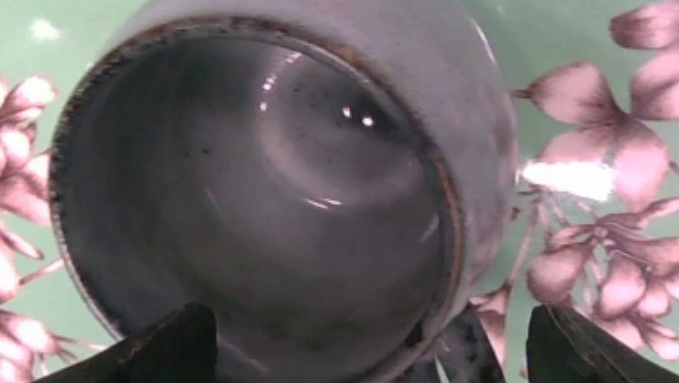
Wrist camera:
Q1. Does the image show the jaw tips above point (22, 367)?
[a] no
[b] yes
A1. b

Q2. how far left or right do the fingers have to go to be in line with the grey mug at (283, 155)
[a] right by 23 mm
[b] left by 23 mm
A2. b

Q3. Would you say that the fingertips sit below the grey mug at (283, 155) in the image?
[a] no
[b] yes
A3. b

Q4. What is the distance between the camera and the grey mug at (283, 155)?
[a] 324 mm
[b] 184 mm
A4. b

